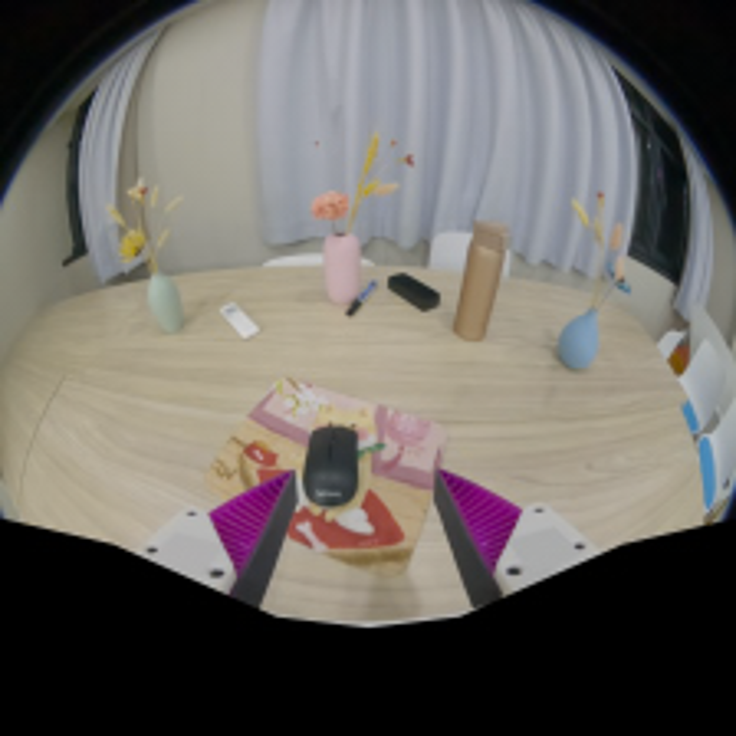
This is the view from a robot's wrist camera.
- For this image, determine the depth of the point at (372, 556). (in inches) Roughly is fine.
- about 10 in
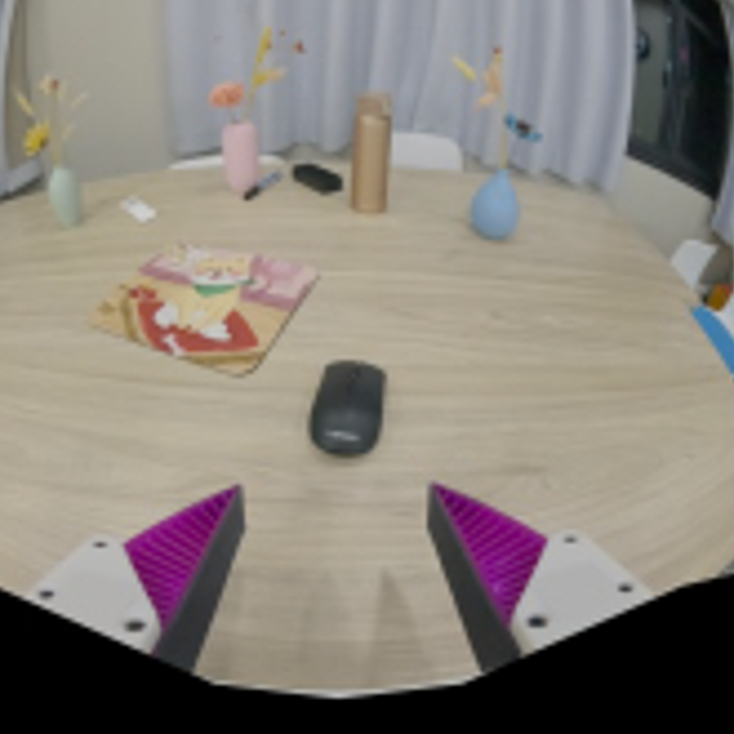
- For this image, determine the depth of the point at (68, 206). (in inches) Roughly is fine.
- about 21 in
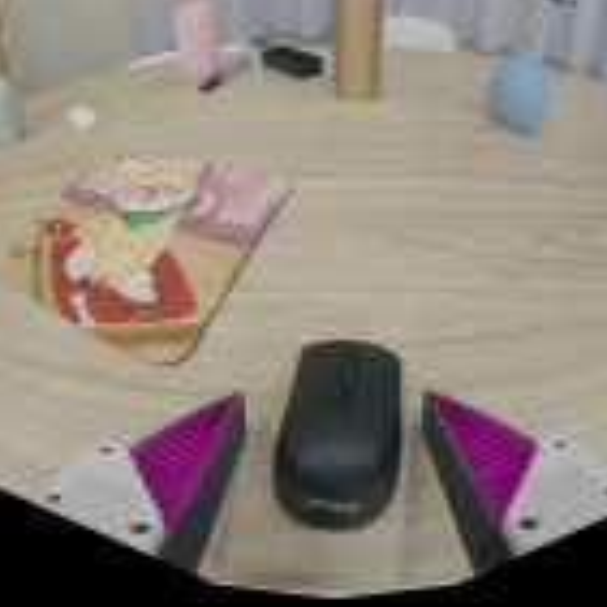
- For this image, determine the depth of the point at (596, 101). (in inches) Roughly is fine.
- about 21 in
